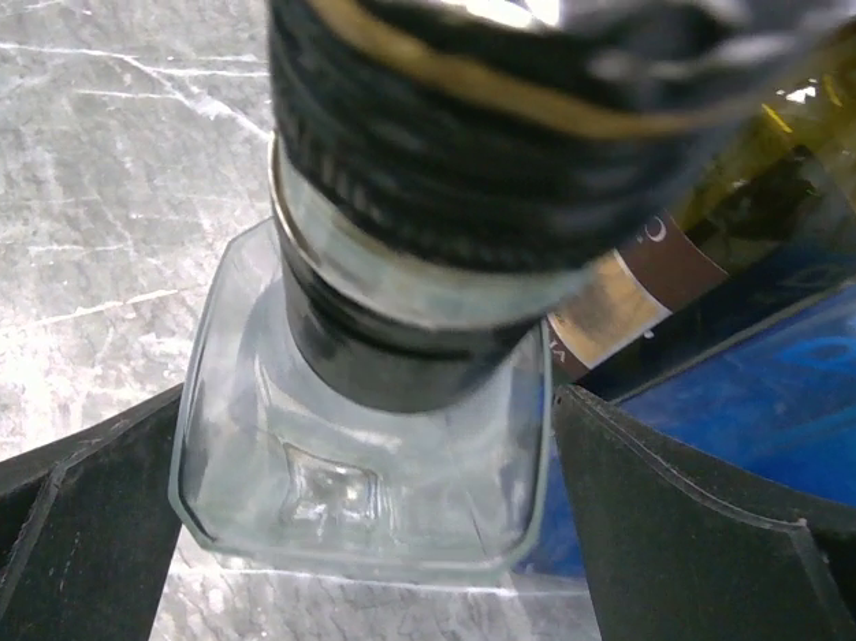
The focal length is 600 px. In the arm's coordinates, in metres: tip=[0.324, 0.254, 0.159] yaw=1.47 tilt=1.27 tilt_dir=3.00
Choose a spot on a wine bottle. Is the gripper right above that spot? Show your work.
Wine bottle: pixel (822, 197)
Spot straight below the gripper: (347, 482)
Error right in the image: about 0.102 m
Error up in the image: about 0.043 m
Image right, in the arm's axes = (cos(yaw), sin(yaw)) = (cos(1.47), sin(1.47)) = (0.101, 0.995)
Image up, in the arm's axes = (-sin(yaw), cos(yaw)) = (-0.995, 0.101)
Move = error right * image right + error up * image up = 0.102 * (0.101, 0.995) + 0.043 * (-0.995, 0.101) = (-0.032, 0.106) m
Goal = tip + move = (0.324, 0.254) + (-0.032, 0.106) = (0.292, 0.360) m
Length of the move = sqrt((-0.032)^2 + 0.106^2) = 0.111 m
Lined up (within 0.02 m)? 0.111 >= 0.02, so no
